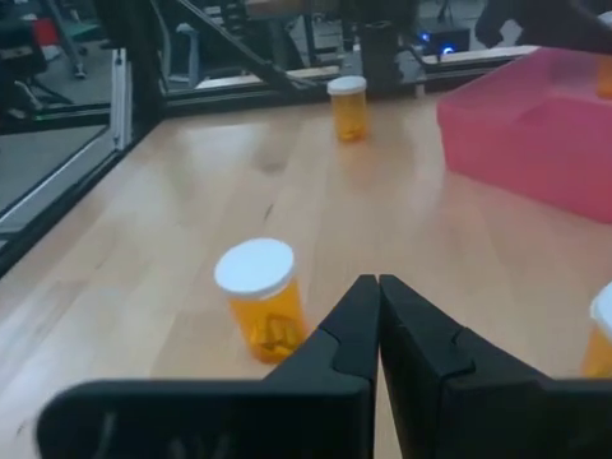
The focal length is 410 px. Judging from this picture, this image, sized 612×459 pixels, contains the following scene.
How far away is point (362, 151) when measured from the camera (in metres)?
0.483

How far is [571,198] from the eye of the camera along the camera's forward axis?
0.318 meters

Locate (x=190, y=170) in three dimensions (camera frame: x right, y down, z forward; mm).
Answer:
(-137, -71, 509)

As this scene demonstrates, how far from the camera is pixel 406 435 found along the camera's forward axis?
0.082 metres

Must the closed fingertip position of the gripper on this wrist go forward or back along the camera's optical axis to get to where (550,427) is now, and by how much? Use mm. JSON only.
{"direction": "back", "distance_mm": 73}

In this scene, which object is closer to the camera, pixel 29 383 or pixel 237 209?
pixel 29 383

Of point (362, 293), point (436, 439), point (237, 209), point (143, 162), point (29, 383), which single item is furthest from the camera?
point (143, 162)

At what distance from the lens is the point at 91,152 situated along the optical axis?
586 millimetres

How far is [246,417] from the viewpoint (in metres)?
0.034

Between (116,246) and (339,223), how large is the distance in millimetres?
207

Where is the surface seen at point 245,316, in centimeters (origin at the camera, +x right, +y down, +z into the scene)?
(-3.4, 4.9, 23.7)

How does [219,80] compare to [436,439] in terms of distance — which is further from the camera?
[219,80]

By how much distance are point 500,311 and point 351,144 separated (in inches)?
11.72

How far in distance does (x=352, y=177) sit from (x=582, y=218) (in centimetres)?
21.5

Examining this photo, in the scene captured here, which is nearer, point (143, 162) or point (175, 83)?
point (143, 162)

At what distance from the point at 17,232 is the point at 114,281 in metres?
0.151

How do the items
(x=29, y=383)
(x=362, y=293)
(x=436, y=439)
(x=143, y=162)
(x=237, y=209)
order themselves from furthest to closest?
(x=143, y=162) → (x=237, y=209) → (x=29, y=383) → (x=362, y=293) → (x=436, y=439)

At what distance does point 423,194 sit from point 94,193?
0.370 metres

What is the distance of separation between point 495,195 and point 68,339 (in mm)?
363

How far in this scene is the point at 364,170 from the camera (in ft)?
1.456

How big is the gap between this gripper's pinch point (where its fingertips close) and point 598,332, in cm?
13.4

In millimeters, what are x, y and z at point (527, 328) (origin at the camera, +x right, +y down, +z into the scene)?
(138, 61, 245)

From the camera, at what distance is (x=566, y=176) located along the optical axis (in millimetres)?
310

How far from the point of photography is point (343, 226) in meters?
0.365

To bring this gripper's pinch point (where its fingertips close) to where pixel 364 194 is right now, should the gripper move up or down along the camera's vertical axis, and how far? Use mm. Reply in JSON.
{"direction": "up", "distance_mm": 53}

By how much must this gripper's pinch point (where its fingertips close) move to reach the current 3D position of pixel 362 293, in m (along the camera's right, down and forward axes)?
(-0.007, -0.004, -0.017)

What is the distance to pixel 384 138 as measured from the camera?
501 mm
